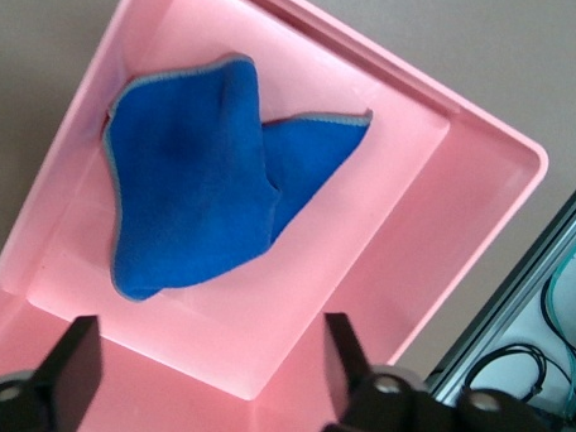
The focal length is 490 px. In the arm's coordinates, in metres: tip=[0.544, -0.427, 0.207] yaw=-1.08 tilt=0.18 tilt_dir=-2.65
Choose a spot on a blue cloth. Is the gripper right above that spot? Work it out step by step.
Blue cloth: pixel (210, 181)
Going straight down, the gripper lands at: (225, 174)
Offset right in the picture ≈ -0.011 m
Offset up in the picture ≈ -0.008 m
Picture right, in the arm's axes = (cos(yaw), sin(yaw)) = (cos(-1.08), sin(-1.08)) = (0.471, -0.882)
Picture up, in the arm's axes = (-sin(yaw), cos(yaw)) = (0.882, 0.471)
Move = offset right * picture right + offset up * picture up = -0.011 * (0.471, -0.882) + (-0.008) * (0.882, 0.471) = (-0.012, 0.006) m
Goal = tip + move = (0.544, -0.427) + (-0.012, 0.006) = (0.532, -0.421) m
Length of the move = sqrt((-0.012)^2 + 0.006^2) = 0.013 m
Lined up (within 0.02 m)? 0.013 < 0.02, so yes
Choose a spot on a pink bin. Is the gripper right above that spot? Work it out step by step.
Pink bin: pixel (215, 363)
Going straight down, the gripper lands at: (225, 174)
Offset right in the picture ≈ -0.015 m
Offset up in the picture ≈ -0.194 m
Picture right, in the arm's axes = (cos(yaw), sin(yaw)) = (cos(-1.08), sin(-1.08)) = (0.471, -0.882)
Picture up, in the arm's axes = (-sin(yaw), cos(yaw)) = (0.882, 0.471)
Move = offset right * picture right + offset up * picture up = -0.015 * (0.471, -0.882) + (-0.194) * (0.882, 0.471) = (-0.178, -0.078) m
Goal = tip + move = (0.544, -0.427) + (-0.178, -0.078) = (0.366, -0.505) m
Length of the move = sqrt((-0.178)^2 + (-0.078)^2) = 0.194 m
Lined up (within 0.02 m)? 0.194 >= 0.02, so no
